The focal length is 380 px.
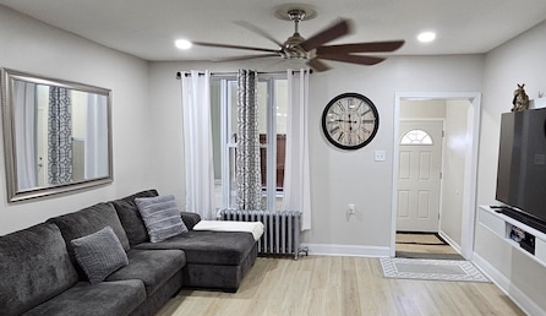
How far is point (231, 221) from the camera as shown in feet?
15.7

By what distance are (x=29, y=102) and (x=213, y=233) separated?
6.80 feet

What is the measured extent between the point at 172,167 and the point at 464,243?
13.0 ft

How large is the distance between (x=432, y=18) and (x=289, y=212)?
2667 mm

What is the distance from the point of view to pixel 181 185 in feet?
17.1

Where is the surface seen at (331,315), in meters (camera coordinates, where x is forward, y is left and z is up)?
(3.26, -0.51, -1.38)

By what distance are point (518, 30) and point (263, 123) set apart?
289 centimetres

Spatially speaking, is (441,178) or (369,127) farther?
(441,178)

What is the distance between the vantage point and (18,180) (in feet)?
10.2

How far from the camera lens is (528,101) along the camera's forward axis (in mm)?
3314

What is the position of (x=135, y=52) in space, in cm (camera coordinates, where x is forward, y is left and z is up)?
(461, 161, 124)

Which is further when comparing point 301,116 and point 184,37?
point 301,116

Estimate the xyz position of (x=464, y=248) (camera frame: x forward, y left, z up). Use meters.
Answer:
(4.75, -2.45, -1.15)

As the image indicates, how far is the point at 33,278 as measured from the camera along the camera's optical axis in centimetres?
256

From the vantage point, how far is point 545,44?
315 cm

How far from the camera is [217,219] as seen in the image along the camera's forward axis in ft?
16.1

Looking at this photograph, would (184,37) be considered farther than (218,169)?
No

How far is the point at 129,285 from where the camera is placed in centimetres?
280

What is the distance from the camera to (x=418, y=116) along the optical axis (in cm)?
612

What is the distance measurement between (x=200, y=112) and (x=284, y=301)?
2629 millimetres

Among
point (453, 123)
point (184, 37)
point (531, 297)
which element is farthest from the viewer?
point (453, 123)

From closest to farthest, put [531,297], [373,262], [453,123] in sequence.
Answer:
[531,297], [373,262], [453,123]

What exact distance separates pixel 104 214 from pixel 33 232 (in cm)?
84
